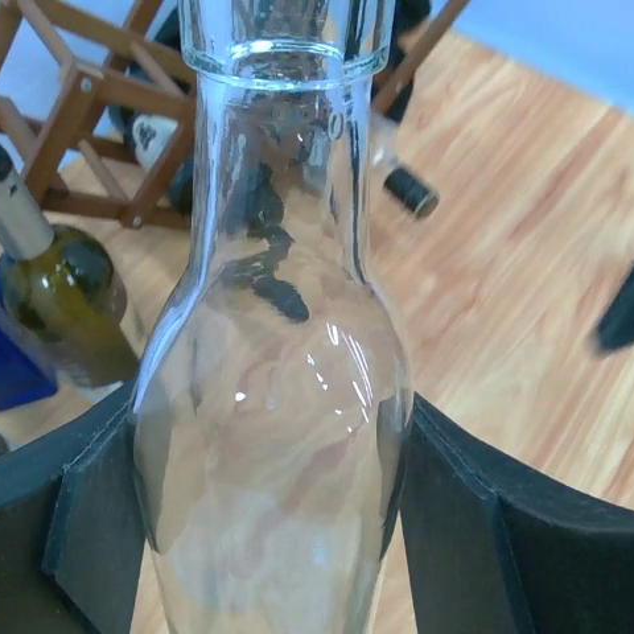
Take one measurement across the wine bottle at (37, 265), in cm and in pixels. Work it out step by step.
True size ≈ 6.5 cm
Opposite edges: (0, 300), (77, 228)
Size in pixels = √((77 - 0)² + (300 - 228)²) = 105 px
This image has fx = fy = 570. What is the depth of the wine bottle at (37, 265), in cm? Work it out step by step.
Depth = focal length × true size / size in pixels = 570 × 6.5 / 105 = 35.3 cm
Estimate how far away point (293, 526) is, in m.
0.111
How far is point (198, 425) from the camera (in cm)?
10.7
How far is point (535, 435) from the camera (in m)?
0.494
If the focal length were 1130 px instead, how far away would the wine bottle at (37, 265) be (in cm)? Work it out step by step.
Depth = focal length × true size / size in pixels = 1130 × 6.5 / 105 = 70.0 cm
